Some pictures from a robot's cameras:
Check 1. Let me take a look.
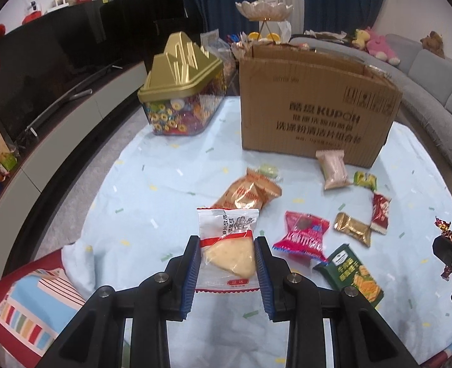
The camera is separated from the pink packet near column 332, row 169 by 24.0 cm.
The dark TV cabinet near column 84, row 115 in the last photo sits 90.2 cm from the camera.
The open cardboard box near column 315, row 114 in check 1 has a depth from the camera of 23.1 cm.
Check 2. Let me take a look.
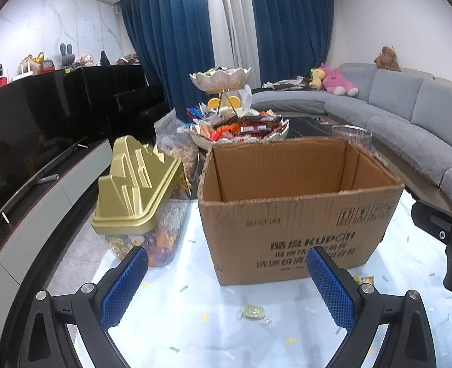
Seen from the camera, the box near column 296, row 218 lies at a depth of 17.1 cm.
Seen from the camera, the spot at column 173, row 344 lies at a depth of 17.5 cm.
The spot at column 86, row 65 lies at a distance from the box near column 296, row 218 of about 221.0 cm.
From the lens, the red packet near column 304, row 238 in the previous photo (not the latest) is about 17.4 cm away.
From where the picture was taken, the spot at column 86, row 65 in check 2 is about 128.2 cm away.
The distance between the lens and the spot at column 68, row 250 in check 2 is 85.7 cm.
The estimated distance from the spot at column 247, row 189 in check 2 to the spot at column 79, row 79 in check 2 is 176.5 cm.
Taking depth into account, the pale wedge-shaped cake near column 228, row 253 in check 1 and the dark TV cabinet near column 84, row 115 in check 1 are 126.3 cm apart.
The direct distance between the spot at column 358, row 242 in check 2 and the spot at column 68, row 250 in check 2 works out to 136.7 cm.
